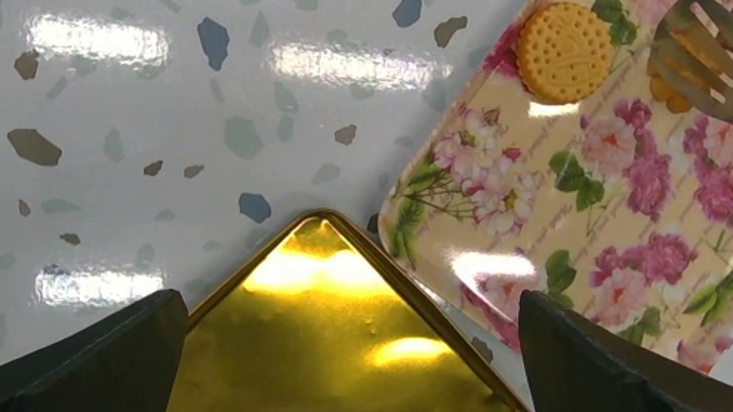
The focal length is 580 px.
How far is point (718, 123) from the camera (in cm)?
31.4
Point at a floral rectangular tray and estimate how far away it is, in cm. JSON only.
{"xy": [646, 237], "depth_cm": 31.1}
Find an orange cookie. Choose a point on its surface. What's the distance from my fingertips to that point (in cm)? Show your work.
Where the fingertips would meet: pixel (349, 300), depth ≈ 14.8 cm
Orange cookie: pixel (564, 48), depth ≈ 27.4 cm
Forward = object depth - fingertip depth = 27.4 - 14.8 = 12.6 cm
Right of the fingertips ≈ 9.6 cm
Down from the fingertips ≈ -9.9 cm
Straight-line distance = √(forward² + right² + down²) = √(12.6² + 9.6² + (-9.9)²) = 18.7 cm
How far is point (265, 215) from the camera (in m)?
0.262
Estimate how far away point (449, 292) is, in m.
0.276
